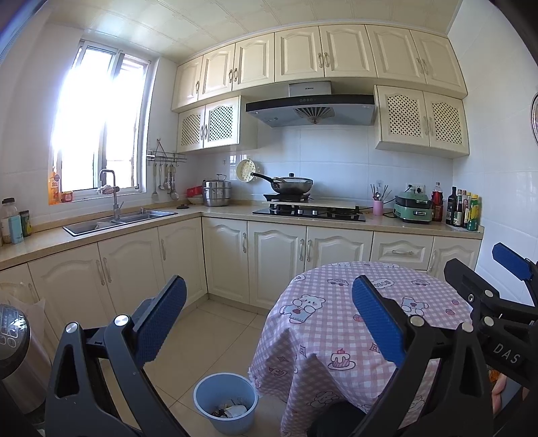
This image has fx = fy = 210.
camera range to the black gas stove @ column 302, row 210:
137 centimeters
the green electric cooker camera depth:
109 centimeters
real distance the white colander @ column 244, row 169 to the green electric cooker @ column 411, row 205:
149 centimeters
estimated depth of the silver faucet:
110 centimeters
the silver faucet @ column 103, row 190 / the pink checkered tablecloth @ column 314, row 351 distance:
153 centimeters
